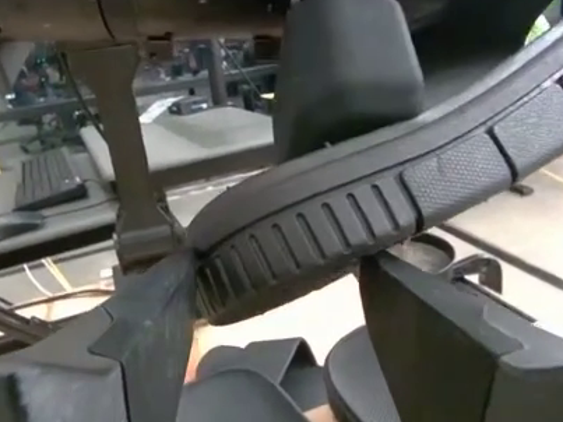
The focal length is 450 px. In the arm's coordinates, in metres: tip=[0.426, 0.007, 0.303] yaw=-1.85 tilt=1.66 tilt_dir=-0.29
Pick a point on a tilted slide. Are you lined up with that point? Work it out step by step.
Tilted slide: pixel (345, 228)
Spot straight below the gripper: (284, 263)
Offset right in the picture: about 0.014 m
Offset up in the picture: about -0.010 m, after correcting for the viewing angle (in raw pixels, the point is above the landing spot)
Picture right, in the arm's axes = (cos(yaw), sin(yaw)) = (cos(-1.85), sin(-1.85)) = (-0.276, -0.961)
Picture up, in the arm's axes = (-sin(yaw), cos(yaw)) = (0.961, -0.276)
Move = offset right * picture right + offset up * picture up = 0.014 * (-0.276, -0.961) + (-0.010) * (0.961, -0.276) = (-0.013, -0.011) m
Goal = tip + move = (0.426, 0.007) + (-0.013, -0.011) = (0.413, -0.004) m
Distance to move = sqrt((-0.013)^2 + (-0.011)^2) = 0.017 m
Lined up (within 0.02 m)? 0.017 < 0.02, so yes
